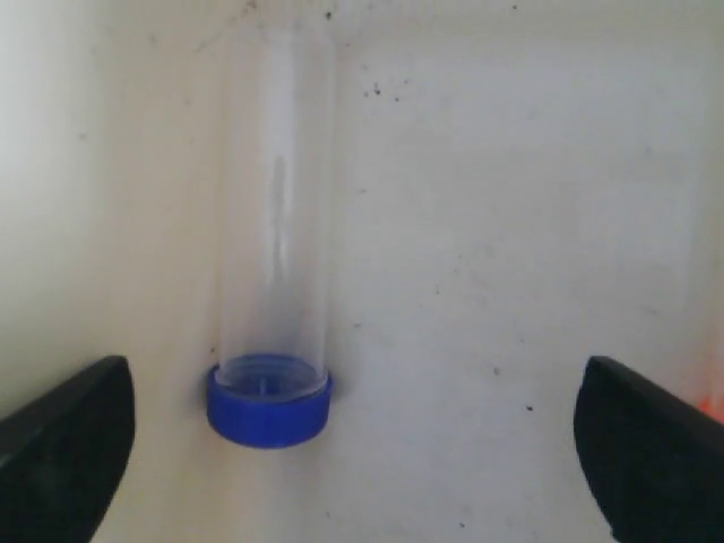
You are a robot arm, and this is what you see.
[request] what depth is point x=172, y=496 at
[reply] Depth: 15 centimetres.
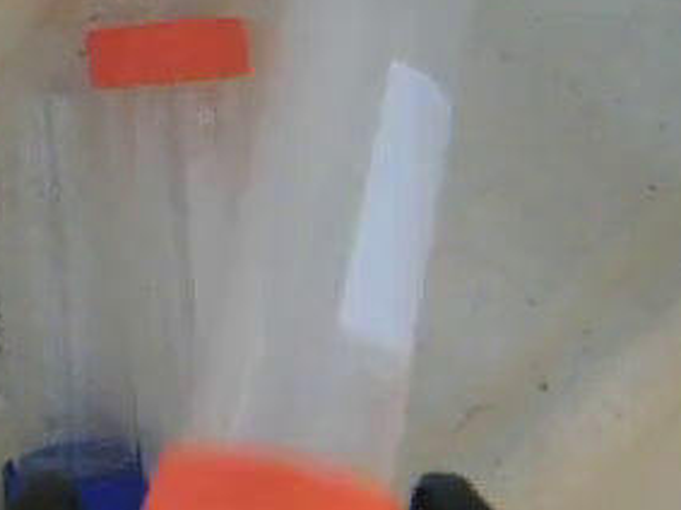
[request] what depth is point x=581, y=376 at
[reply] Depth: 27 centimetres.
